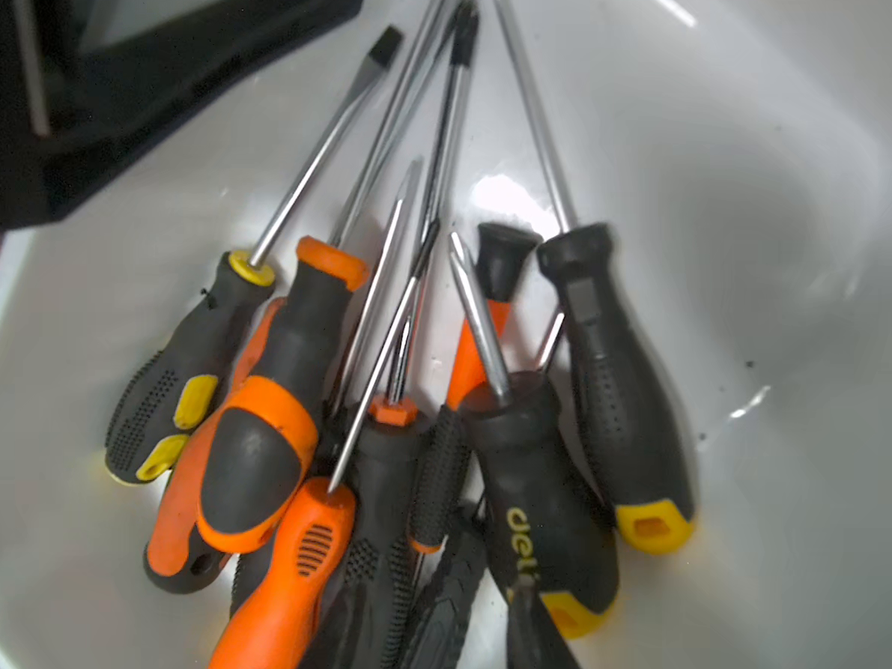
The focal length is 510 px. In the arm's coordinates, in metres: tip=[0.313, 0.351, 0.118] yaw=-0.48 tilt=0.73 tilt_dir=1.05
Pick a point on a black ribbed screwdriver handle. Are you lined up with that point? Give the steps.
Black ribbed screwdriver handle: pixel (437, 643)
Spot straight below the gripper: (430, 558)
Gap right in the image: about 0.002 m
Gap up in the image: about -0.023 m
Image right, in the arm's axes = (cos(yaw), sin(yaw)) = (cos(-0.48), sin(-0.48)) = (0.887, -0.462)
Image up, in the arm's axes = (-sin(yaw), cos(yaw)) = (0.462, 0.887)
Move = gap right * image right + gap up * image up = 0.002 * (0.887, -0.462) + (-0.023) * (0.462, 0.887) = (-0.009, -0.021) m
Target = tip + move = (0.313, 0.351) + (-0.009, -0.021) = (0.304, 0.330) m
Length of the move = sqrt((-0.009)^2 + (-0.021)^2) = 0.023 m
Lined up (within 0.02 m)? 0.023 >= 0.02, so no
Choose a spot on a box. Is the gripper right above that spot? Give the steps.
Box: pixel (815, 270)
Spot straight below the gripper: (430, 558)
Gap right in the image: about 0.089 m
Gap up in the image: about 0.067 m
Image right, in the arm's axes = (cos(yaw), sin(yaw)) = (cos(-0.48), sin(-0.48)) = (0.887, -0.462)
Image up, in the arm's axes = (-sin(yaw), cos(yaw)) = (0.462, 0.887)
Move = gap right * image right + gap up * image up = 0.089 * (0.887, -0.462) + 0.067 * (0.462, 0.887) = (0.110, 0.018) m
Target = tip + move = (0.313, 0.351) + (0.110, 0.018) = (0.423, 0.369) m
Length of the move = sqrt(0.110^2 + 0.018^2) = 0.111 m
Lined up (within 0.02 m)? 0.111 >= 0.02, so no
